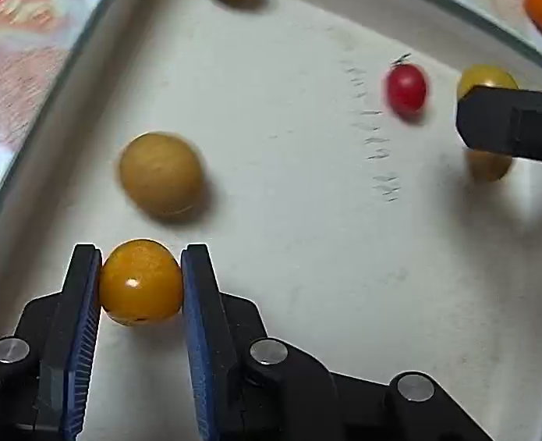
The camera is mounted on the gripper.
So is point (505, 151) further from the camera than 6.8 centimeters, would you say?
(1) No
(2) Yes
(2) Yes
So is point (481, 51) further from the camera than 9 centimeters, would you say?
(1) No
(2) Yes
(2) Yes
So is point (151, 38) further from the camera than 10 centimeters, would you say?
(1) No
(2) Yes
(2) Yes
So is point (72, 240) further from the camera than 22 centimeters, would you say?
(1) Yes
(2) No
(2) No
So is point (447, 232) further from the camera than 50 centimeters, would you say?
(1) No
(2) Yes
(1) No
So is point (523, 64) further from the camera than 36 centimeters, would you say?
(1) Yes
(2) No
(2) No
